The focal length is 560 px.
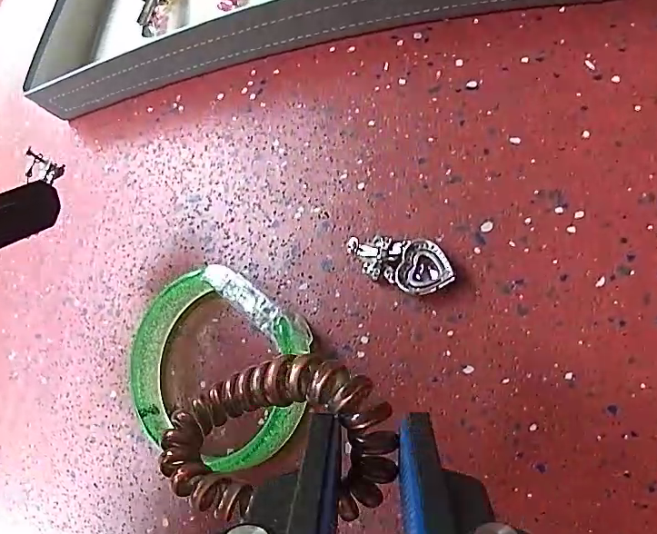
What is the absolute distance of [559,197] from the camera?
0.556ft

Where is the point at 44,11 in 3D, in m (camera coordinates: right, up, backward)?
(-0.223, 0.199, -0.361)

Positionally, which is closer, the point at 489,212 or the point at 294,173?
the point at 489,212

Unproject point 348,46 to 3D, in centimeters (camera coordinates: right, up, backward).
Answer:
(0.7, 9.3, -22.3)

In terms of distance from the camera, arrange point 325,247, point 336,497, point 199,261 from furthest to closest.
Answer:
point 199,261, point 325,247, point 336,497

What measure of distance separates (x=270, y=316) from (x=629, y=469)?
4.83 inches

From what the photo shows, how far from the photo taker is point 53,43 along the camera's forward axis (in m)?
0.28

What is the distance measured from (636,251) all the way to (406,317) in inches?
3.05

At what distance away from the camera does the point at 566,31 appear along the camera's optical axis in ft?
0.61

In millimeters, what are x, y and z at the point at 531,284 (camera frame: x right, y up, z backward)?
(63, -5, -166)

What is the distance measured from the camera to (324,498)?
0.09 meters

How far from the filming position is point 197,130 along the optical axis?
0.799 feet

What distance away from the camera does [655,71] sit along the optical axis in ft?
0.55

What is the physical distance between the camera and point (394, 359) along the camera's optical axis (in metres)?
0.18

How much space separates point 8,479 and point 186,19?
25.5 cm

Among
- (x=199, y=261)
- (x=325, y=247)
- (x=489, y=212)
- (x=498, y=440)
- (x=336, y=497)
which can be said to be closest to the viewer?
(x=336, y=497)

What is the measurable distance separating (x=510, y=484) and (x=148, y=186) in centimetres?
19.5

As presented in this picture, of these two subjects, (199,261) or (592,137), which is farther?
(199,261)

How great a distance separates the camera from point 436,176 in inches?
7.46

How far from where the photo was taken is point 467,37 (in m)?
0.20

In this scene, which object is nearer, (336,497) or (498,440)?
(336,497)

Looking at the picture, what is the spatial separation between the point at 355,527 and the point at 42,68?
284 millimetres

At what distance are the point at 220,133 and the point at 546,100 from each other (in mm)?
136
